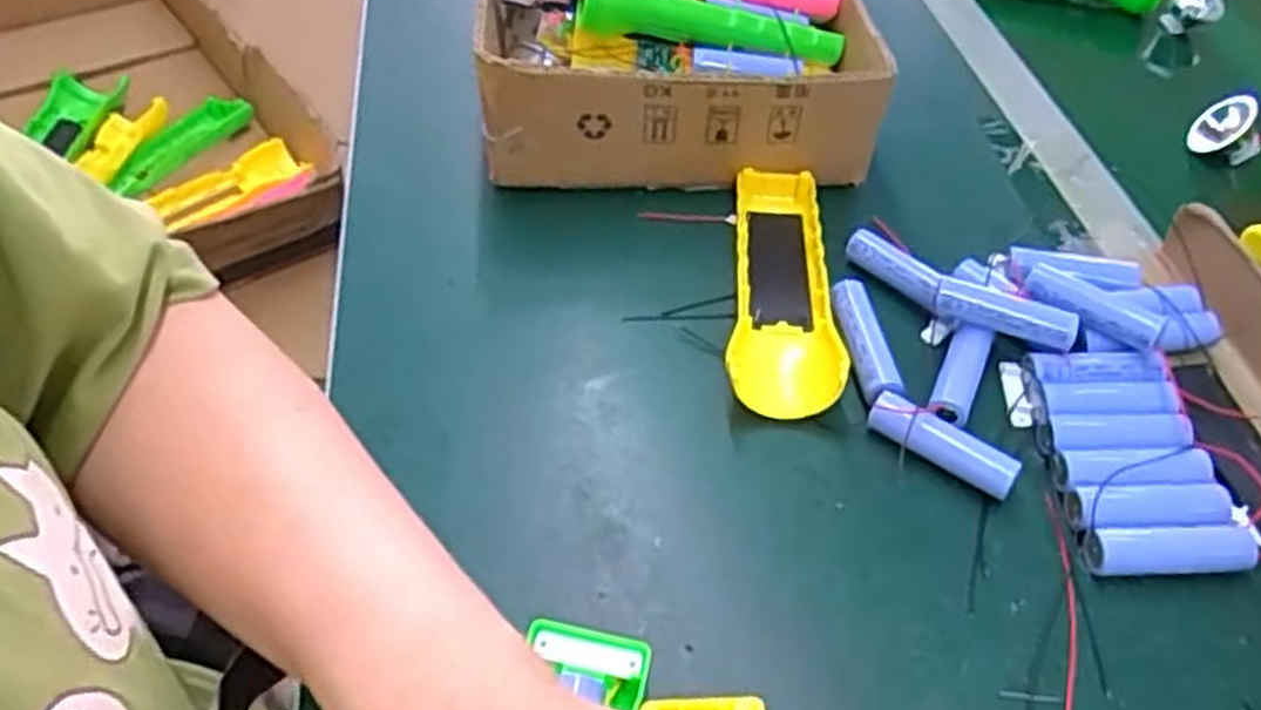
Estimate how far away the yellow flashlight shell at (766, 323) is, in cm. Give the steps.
Endpoints: (784, 172), (783, 422)
Physical size: about 12.2 cm
Size in the image = sqrt((784 - 783)^2 + (422 - 172)^2) = 250 px
Focal length: about 940 px
Distance from the camera = focal length * physical size / size in the image = 940 * 12.2 / 250 = 45.9 cm
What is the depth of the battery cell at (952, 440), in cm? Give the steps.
Endpoints: (871, 405), (1014, 484)
Physical size: about 6.9 cm
Size in the image = sqrt((1014 - 871)^2 + (484 - 405)^2) = 163 px
Distance from the camera = focal length * physical size / size in the image = 940 * 6.9 / 163 = 39.8 cm
